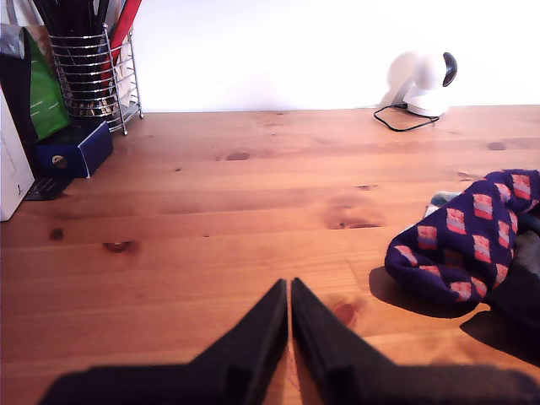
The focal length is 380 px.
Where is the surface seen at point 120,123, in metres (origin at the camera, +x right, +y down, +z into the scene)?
(-0.264, -0.144, 0.637)

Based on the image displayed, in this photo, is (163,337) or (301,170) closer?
(163,337)

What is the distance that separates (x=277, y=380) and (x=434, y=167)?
19.68 inches

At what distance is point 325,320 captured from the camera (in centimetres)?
9.9

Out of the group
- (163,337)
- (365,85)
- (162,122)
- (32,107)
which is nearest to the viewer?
(163,337)

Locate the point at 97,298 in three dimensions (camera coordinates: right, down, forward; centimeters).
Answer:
(-14.8, 7.2, 31.3)

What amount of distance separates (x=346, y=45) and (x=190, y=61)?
28.8cm

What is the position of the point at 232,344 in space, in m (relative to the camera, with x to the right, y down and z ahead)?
(-0.011, 0.031, 0.088)

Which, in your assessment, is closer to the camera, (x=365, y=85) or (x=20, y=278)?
(x=20, y=278)

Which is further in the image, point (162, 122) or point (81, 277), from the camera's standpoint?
point (162, 122)

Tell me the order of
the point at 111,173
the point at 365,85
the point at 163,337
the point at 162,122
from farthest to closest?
the point at 365,85
the point at 162,122
the point at 111,173
the point at 163,337

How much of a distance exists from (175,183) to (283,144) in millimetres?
197

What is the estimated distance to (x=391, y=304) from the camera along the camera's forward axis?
31.3 centimetres

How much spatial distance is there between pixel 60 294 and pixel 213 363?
29.1cm

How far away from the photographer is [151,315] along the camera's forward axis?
29.8cm

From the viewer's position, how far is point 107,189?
0.467 meters

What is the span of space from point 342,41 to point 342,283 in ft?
1.753

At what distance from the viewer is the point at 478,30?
28.71 inches

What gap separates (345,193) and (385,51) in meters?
0.399

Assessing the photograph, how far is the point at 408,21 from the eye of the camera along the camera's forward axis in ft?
2.310

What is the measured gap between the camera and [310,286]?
1.076 feet

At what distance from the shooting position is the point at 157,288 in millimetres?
324

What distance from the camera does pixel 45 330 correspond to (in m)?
0.284
